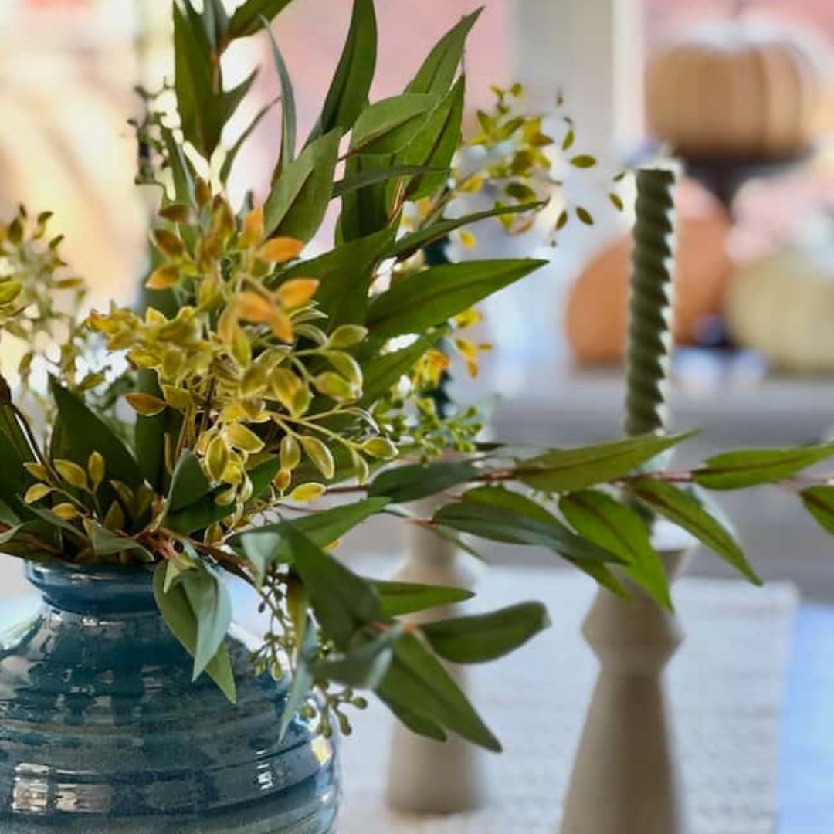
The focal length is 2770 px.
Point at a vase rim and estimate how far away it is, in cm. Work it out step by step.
Position in the image: (94, 586)
Endpoints: (26, 576), (153, 593)
Span in pixels = sqrt((153 - 26)^2 + (593 - 576)^2) = 128 px
Real span: about 6.2 cm
Depth = focal length * real span / span in pixels = 2770 * 6.2 / 128 = 134.2 cm
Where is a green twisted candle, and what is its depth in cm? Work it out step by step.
Position in the image: (650, 303)
Endpoints: (643, 434), (658, 168)
Span in pixels = sqrt((658 - 643)^2 + (434 - 168)^2) = 266 px
Real span: about 15.2 cm
Depth = focal length * real span / span in pixels = 2770 * 15.2 / 266 = 158.3 cm
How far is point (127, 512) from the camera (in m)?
1.359
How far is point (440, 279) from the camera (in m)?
1.360
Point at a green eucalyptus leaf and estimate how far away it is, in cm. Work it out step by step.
Position in the image: (519, 530)
Endpoints: (440, 509), (621, 559)
Span in pixels = sqrt((621 - 440)^2 + (559 - 509)^2) = 188 px
Real span: about 9.0 cm
Depth = focal length * real span / span in pixels = 2770 * 9.0 / 188 = 132.6 cm
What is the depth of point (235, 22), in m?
1.303
